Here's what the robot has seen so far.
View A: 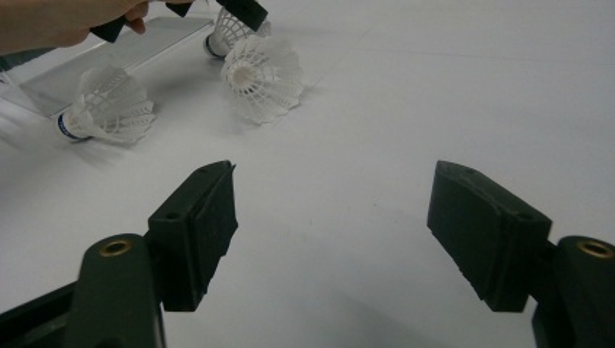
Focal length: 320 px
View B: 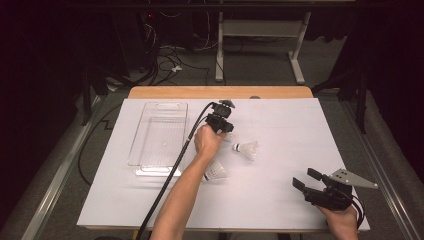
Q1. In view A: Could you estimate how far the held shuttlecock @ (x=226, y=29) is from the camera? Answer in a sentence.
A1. I'd say 12.6 in.

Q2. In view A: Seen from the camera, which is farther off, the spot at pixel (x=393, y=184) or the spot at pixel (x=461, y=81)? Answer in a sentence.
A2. The spot at pixel (x=461, y=81), it's more distant.

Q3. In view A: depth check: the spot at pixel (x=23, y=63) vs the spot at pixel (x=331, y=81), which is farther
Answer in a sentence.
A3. The farther one is the spot at pixel (x=23, y=63).

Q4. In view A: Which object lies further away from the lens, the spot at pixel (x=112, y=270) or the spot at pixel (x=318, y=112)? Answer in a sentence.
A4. The spot at pixel (x=318, y=112) is further.

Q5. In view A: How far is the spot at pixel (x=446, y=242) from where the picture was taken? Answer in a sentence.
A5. It's roughly 3.7 in from the lens.

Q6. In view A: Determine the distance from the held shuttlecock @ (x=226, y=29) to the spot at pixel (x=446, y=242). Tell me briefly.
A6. About 12.2 in, straight-line.

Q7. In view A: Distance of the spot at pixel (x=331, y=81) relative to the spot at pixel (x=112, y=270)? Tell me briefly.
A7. 9.4 in

